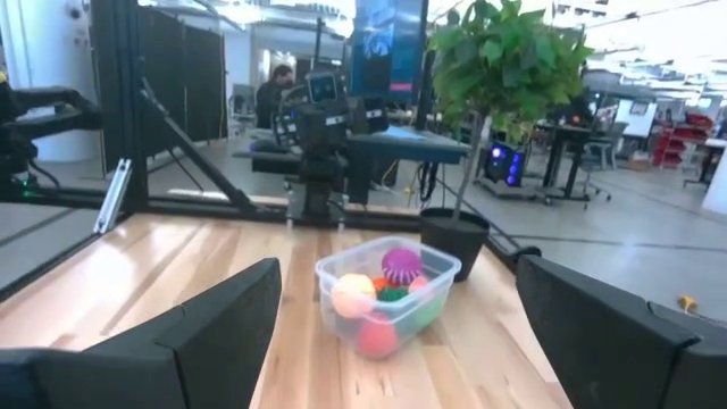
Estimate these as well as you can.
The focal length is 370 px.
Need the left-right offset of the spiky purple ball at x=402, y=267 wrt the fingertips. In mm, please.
Maybe 39 millimeters to the right.
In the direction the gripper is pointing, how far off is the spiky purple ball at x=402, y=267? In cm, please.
Approx. 33.4 centimeters.
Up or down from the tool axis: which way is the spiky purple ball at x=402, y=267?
It's down.
